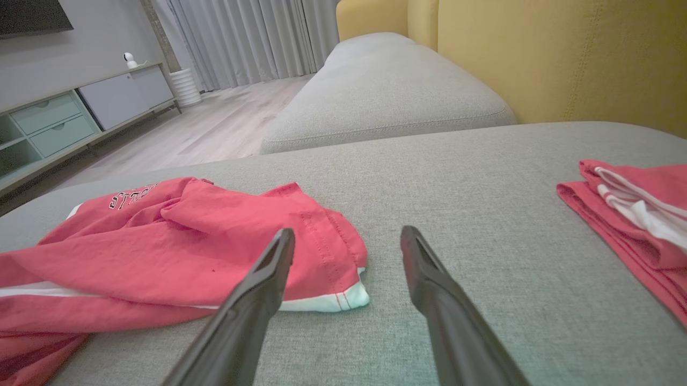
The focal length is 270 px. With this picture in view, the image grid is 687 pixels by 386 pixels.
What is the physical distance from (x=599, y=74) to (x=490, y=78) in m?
0.322

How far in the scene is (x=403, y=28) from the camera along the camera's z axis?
223.8 cm

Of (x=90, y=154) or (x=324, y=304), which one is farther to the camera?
(x=90, y=154)

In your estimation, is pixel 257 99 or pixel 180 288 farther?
pixel 257 99

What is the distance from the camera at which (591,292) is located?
0.469 feet

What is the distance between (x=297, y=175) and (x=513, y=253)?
21.9cm

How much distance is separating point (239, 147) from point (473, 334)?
170.4 centimetres

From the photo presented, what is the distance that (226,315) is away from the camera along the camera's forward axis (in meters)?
0.066

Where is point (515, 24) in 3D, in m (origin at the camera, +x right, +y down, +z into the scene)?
(0.366, -0.408, 0.546)

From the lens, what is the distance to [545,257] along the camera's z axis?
16.5cm

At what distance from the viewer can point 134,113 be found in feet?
7.060

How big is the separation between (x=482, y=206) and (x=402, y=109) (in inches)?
15.29

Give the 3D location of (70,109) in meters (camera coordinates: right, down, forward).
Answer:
(-1.828, -0.705, 1.675)

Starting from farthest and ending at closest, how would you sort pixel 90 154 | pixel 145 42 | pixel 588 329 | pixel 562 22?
pixel 145 42 > pixel 90 154 > pixel 562 22 > pixel 588 329

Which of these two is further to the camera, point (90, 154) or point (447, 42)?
point (90, 154)

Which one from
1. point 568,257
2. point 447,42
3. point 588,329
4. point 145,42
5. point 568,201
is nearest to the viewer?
point 588,329

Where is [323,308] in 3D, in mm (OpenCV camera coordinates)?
(-12, 55, 156)

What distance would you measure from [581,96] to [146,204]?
640 mm

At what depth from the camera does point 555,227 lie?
182 millimetres

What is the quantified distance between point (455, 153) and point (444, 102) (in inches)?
11.45

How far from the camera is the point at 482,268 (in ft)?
0.540

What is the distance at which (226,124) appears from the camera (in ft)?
6.647

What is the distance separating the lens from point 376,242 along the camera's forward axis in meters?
0.195
